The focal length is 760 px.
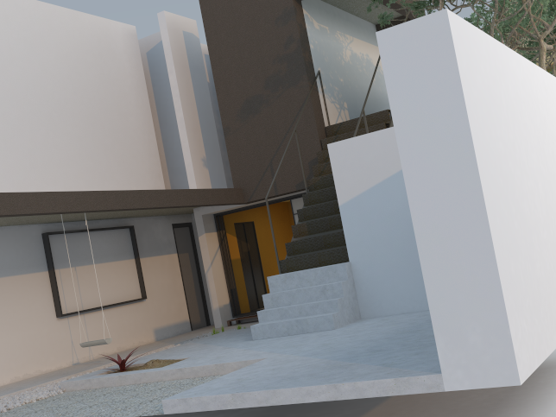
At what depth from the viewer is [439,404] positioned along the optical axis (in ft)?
24.0

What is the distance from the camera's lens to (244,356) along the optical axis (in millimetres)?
7824

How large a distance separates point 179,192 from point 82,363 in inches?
117

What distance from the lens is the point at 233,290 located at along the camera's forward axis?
1398cm

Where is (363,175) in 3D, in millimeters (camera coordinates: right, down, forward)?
(1054, -405, 9425)

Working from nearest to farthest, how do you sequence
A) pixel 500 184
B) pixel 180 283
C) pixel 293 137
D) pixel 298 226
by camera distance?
pixel 500 184
pixel 298 226
pixel 293 137
pixel 180 283

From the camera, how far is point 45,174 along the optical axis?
1185 cm

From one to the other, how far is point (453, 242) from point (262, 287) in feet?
34.1

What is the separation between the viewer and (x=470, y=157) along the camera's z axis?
4.68m

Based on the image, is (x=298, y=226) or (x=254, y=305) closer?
(x=298, y=226)

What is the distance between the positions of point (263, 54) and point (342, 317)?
5269 mm

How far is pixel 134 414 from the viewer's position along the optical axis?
622cm

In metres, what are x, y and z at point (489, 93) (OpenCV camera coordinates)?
(1.47, -0.80, 5.28)

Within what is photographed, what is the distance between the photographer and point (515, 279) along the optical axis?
16.2 ft

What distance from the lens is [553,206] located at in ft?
21.3

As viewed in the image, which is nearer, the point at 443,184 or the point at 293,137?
the point at 443,184

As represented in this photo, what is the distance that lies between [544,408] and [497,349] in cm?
216

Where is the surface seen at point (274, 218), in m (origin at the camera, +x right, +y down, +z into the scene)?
(-0.08, 0.22, 15.82)

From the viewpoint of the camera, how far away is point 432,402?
24.4 feet

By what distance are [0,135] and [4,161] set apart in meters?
0.37

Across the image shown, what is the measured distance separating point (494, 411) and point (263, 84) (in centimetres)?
739

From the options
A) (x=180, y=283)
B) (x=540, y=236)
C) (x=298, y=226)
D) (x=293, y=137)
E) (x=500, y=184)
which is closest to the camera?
(x=500, y=184)

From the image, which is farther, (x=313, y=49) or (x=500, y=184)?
(x=313, y=49)
